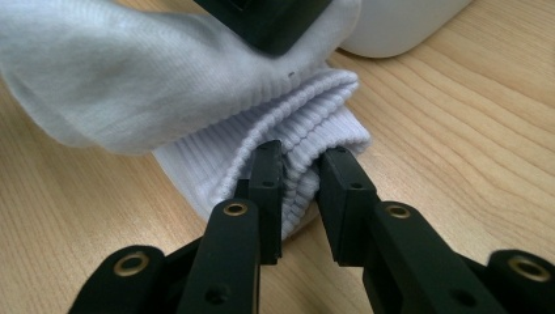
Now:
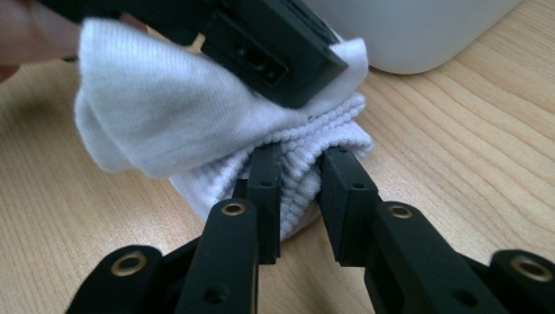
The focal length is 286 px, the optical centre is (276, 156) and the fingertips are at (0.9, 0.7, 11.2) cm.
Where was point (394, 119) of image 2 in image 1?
[371, 100]
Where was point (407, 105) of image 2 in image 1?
[382, 86]
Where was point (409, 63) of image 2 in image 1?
[382, 46]
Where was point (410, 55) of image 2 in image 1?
[382, 38]
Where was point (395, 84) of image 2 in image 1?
[371, 67]
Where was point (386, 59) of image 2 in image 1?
[361, 43]
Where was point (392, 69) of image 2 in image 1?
[366, 54]
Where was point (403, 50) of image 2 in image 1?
[375, 33]
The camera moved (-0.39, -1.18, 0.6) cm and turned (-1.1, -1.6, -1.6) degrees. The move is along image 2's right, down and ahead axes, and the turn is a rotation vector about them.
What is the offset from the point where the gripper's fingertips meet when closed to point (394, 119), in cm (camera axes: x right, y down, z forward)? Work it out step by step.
Match in image 1: (371, 100)
Lens distortion: small
With the camera's turn undone = (371, 100) rotated by (1.1, 1.6, 1.6) degrees = (382, 97)
Parallax in y = 97 - 119 = -22 px
Pixels from centre = 97 - 156 = -59 px
Depth = (focal length * move down - pixels from centre * move ahead) / parallax = (286 * (-1.18) - (-59) * 0.6) / (-22) = (-337.48 - (-35.4)) / (-22) = -302.08 / (-22) = 13.7 cm
Right of the camera = (x - centre x) * depth / focal length = (394 - 276) * 13.7 / 286 = 5.7 cm
Down from the camera = (y - centre y) * depth / focal length = (119 - 156) * 13.7 / 286 = -1.8 cm
Offset = (right, down, depth) - fingertips = (5.7, -1.8, 13.7) - (0.9, 0.7, 11.2) = (4.8, -2.5, 2.5) cm
Between the fingers? no
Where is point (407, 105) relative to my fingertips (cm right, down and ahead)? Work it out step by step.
Match in image 1: (382, 86)
Lens distortion: small
With the camera's turn undone = (382, 86) rotated by (1.1, 1.6, 1.6) degrees = (394, 83)
Parallax in y = 83 - 105 = -22 px
Pixels from centre = 83 - 156 = -73 px
Depth = (focal length * move down - pixels from centre * move ahead) / parallax = (286 * (-1.18) - (-73) * 0.6) / (-22) = (-337.48 - (-43.8)) / (-22) = -293.68 / (-22) = 13.3 cm
Right of the camera = (x - centre x) * depth / focal length = (407 - 276) * 13.3 / 286 = 6.1 cm
Down from the camera = (y - centre y) * depth / focal length = (105 - 156) * 13.3 / 286 = -2.4 cm
Offset = (right, down, depth) - fingertips = (6.1, -2.4, 13.3) - (0.9, 0.7, 11.2) = (5.2, -3.1, 2.1) cm
Between the fingers? no
